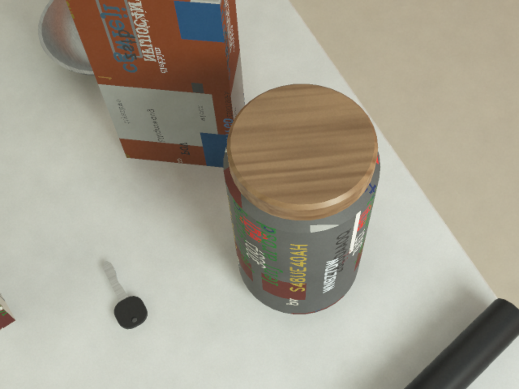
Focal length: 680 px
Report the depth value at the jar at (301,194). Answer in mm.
328 mm

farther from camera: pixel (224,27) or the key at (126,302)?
the key at (126,302)

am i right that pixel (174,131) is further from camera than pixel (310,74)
no

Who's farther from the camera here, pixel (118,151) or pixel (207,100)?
pixel (118,151)

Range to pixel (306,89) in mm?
358 mm

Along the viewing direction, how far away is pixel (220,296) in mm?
461 mm

